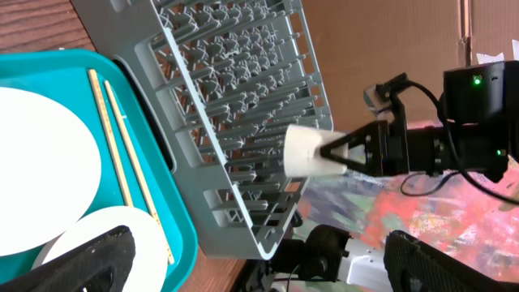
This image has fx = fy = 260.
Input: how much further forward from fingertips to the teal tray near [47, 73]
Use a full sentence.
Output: The forward distance from the fingertips along the gripper's axis to the teal tray is 7.6 inches.
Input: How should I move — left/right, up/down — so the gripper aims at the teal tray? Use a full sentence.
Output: Pointing the fingers straight at the teal tray calls for a shift of 8.3 inches to the left and 0.9 inches up.
